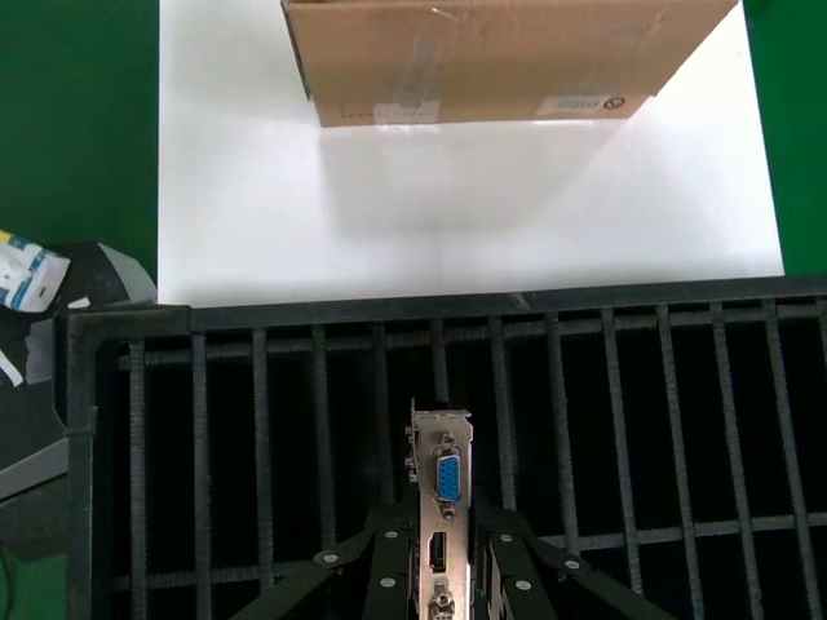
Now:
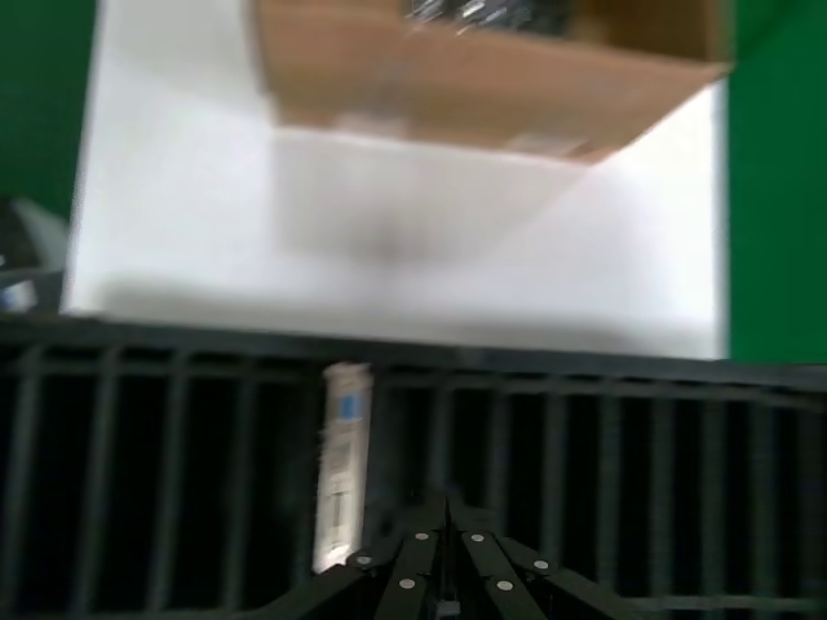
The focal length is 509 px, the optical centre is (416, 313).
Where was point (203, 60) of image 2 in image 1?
[248, 80]
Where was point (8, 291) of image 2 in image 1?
hidden
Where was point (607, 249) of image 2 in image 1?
[653, 198]
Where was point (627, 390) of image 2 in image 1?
[684, 323]
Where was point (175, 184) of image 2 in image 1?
[236, 193]
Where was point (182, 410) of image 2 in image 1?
[265, 381]
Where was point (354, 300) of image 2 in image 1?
[409, 277]
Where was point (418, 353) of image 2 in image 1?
[470, 304]
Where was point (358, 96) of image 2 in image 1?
[388, 84]
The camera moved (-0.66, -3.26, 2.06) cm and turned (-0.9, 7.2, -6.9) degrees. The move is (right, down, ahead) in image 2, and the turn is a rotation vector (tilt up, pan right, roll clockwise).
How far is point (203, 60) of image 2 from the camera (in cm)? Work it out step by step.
Match in image 1: (248, 80)
Lens distortion: small
Corrected for the turn = (248, 80) rotated by (0.9, -7.2, 6.9) degrees = (204, 35)
Shift in y = 35 − 60 = -25 px
Pixels from centre = 35 − 313 = -278 px
Depth = (focal length × move down − pixels from centre × move ahead) / shift = (509 × (-3.26) − (-278) × 2.06) / (-25) = (-1659.34 − (-572.68)) / (-25) = -1086.66 / (-25) = 43.5 cm
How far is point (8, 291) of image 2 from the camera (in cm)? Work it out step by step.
Match in image 1: hidden, so can't triangulate
Depth ≈ 79.0 cm
